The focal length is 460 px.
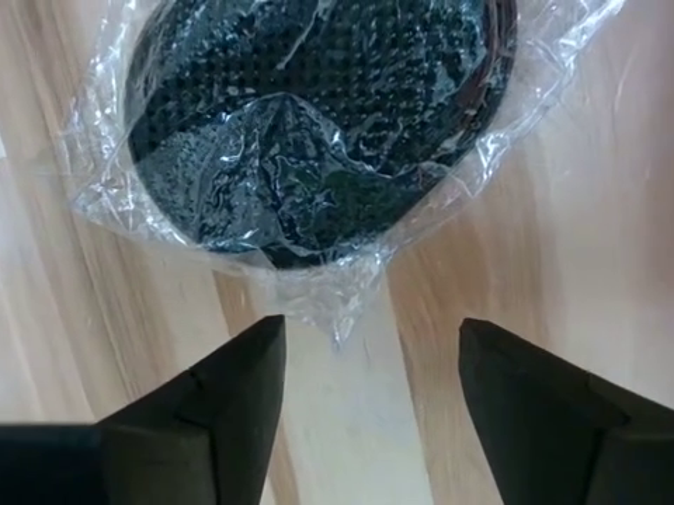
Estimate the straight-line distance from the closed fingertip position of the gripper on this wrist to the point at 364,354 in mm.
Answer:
15

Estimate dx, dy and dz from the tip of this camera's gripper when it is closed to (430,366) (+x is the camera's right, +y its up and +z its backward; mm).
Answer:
(16, -12, -13)

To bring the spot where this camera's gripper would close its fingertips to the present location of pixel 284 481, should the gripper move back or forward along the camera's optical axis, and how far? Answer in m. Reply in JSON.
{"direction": "forward", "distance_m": 0.019}

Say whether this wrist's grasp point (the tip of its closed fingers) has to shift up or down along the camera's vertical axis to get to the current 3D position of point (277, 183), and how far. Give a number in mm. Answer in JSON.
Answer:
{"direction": "up", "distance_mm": 36}

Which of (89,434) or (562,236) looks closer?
(89,434)

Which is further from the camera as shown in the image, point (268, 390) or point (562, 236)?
point (562, 236)

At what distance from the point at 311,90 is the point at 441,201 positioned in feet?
0.136

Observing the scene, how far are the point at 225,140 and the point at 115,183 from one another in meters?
0.032

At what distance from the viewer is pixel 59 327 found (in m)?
0.121

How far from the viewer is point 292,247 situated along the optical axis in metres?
0.112

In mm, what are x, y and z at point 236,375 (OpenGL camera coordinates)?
(-16, -20, -73)

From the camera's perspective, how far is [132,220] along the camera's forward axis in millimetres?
116

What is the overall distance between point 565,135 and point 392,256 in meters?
0.051

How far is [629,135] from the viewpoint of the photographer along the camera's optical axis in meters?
0.111

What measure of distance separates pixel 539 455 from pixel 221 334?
80mm

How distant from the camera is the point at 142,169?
0.110m

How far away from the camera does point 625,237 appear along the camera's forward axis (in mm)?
116

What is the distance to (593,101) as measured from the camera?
0.110 metres

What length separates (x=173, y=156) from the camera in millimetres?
109

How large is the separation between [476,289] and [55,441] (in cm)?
10.2

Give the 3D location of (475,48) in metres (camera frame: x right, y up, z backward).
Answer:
(0.032, 0.047, -0.105)

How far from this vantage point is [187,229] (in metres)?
0.112

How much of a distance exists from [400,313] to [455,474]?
1.96 inches

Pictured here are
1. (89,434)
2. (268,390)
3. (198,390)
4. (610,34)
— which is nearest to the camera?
(89,434)

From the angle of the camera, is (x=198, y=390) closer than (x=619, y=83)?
Yes

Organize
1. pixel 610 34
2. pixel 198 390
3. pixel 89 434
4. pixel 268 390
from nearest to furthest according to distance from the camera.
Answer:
pixel 89 434, pixel 198 390, pixel 268 390, pixel 610 34

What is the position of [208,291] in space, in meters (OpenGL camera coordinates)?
(-0.034, -0.010, -0.119)
